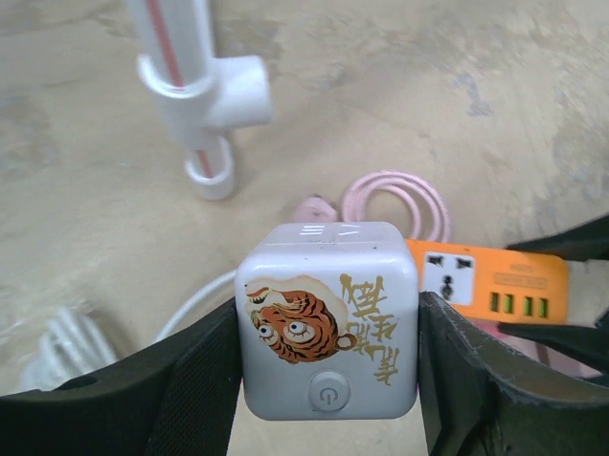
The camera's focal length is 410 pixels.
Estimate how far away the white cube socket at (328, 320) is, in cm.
12.0
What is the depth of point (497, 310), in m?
0.268
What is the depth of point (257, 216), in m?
0.359
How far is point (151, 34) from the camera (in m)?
0.157
